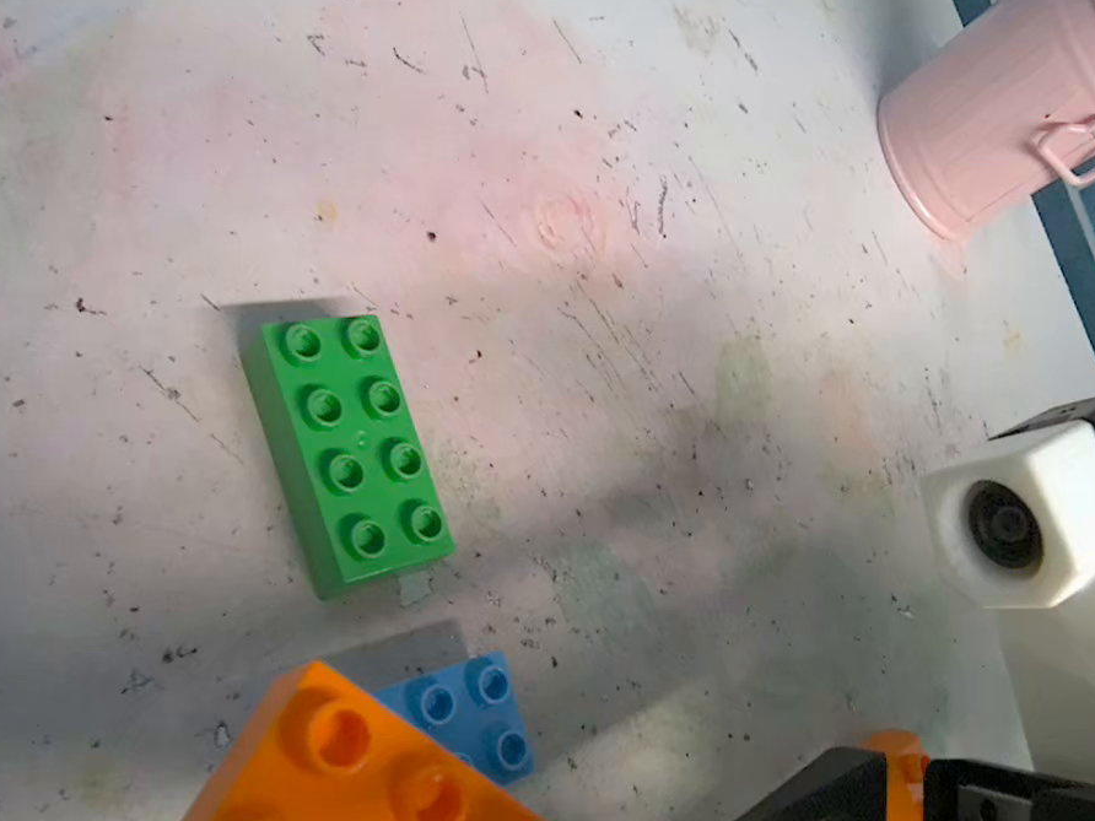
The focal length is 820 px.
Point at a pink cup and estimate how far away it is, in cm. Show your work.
Position in the image: (1028, 102)
Edge pixels: (966, 29), (1063, 179)
Apparent span = √((1063 - 966)² + (179 - 29)²) = 179 px
True span ≈ 8.8 cm
Distance from the camera = focal length × true span / apparent span = 820 × 8.8 / 179 = 40.3 cm
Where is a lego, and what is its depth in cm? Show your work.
Position in the image: (324, 383)
Edge pixels: (304, 321), (387, 574)
Apparent span = √((387 - 304)² + (574 - 321)²) = 266 px
True span ≈ 6.3 cm
Distance from the camera = focal length × true span / apparent span = 820 × 6.3 / 266 = 19.4 cm
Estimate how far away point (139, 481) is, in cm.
19.3
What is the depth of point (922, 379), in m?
0.421
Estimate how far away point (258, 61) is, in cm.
23.9
